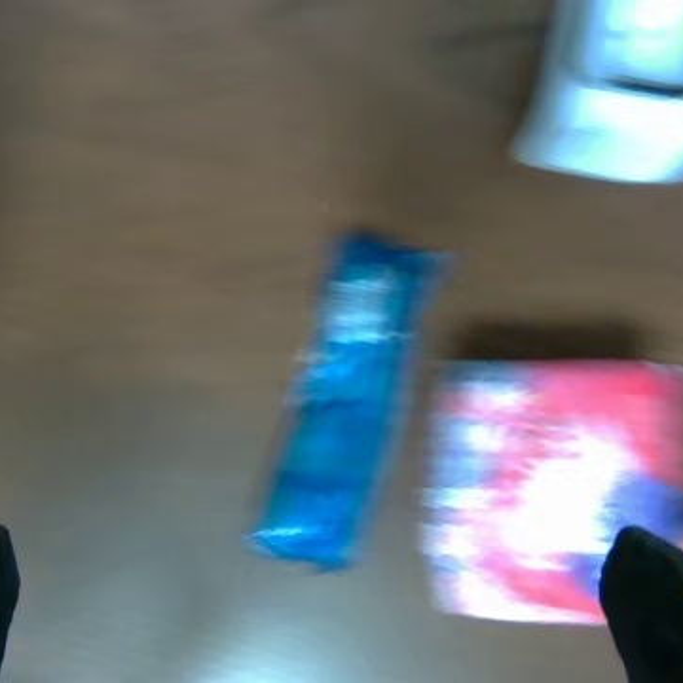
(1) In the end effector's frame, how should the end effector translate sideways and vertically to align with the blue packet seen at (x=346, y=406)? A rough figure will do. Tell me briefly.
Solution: Move 2 centimeters right and 12 centimeters down.
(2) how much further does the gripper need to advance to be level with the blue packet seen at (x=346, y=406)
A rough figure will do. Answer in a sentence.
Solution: Moving straight along its axis, the tool tip reaches the level of the blue packet seen at (x=346, y=406) after 23 centimeters.
